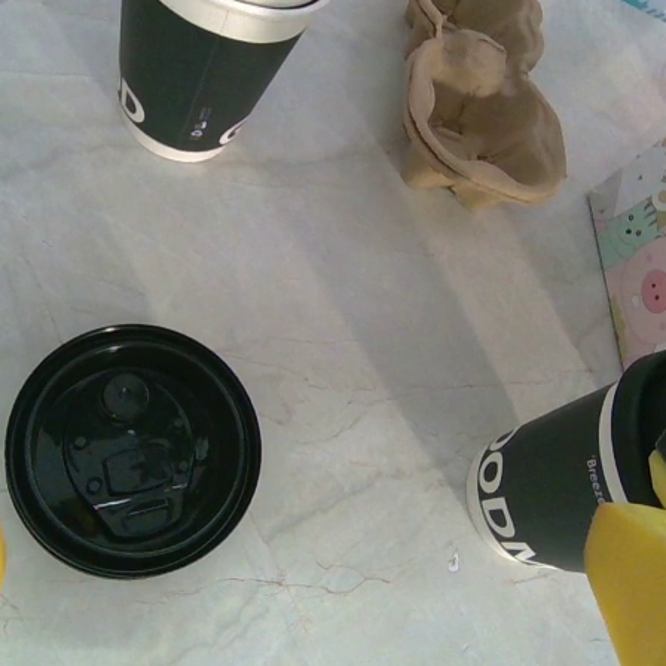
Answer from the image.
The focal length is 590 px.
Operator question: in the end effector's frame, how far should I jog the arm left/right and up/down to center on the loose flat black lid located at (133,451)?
In the tool frame, pointing the fingers straight at the loose flat black lid located at (133,451) calls for a shift of 6 cm to the left and 7 cm down.
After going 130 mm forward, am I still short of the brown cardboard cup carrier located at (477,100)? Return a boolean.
True
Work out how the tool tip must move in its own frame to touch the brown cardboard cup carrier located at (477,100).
The TCP reaches the brown cardboard cup carrier located at (477,100) after a tool-frame translation of 12 cm to the right, 3 cm up and 33 cm forward.
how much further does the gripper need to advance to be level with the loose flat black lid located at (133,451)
The along-axis distance from the fingertips to the loose flat black lid located at (133,451) works out to 11 cm.
